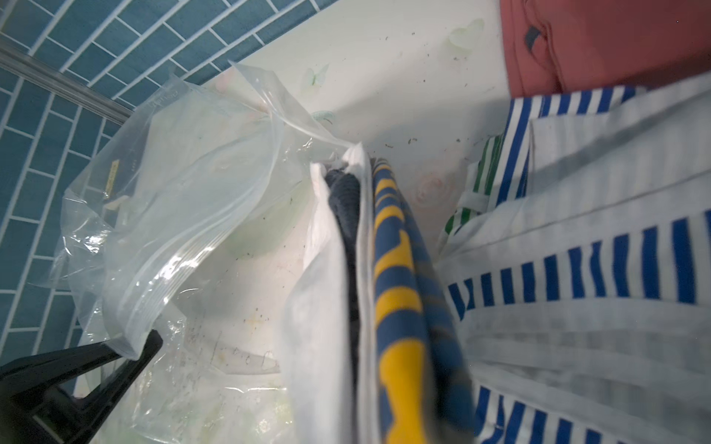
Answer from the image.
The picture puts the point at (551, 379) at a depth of 0.12 m.
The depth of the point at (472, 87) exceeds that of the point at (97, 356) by 0.06 m.
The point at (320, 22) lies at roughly 0.38 m from the camera.
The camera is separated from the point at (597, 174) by 0.11 m.
